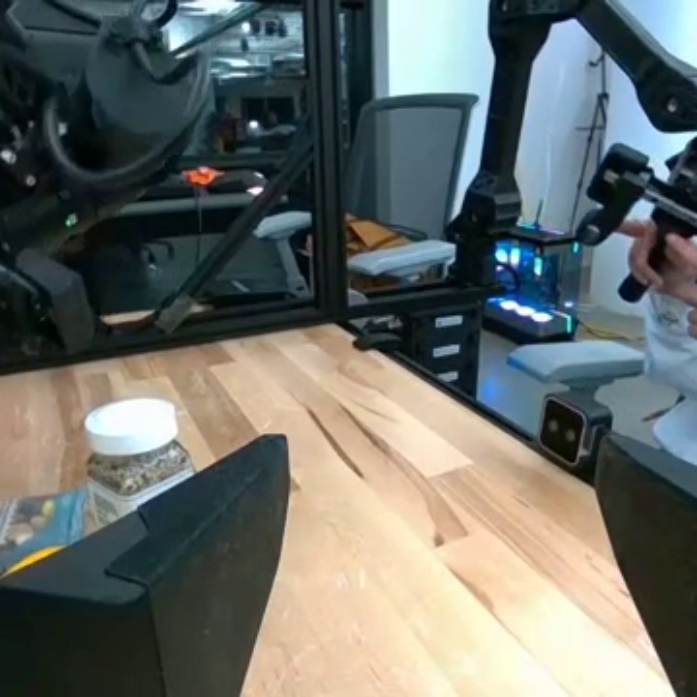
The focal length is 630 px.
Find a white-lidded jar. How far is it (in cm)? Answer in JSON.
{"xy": [140, 463], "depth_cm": 31.6}
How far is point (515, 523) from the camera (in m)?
0.412
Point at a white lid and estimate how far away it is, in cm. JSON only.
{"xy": [130, 426], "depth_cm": 31.7}
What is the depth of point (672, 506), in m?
0.079
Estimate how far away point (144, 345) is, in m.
0.737
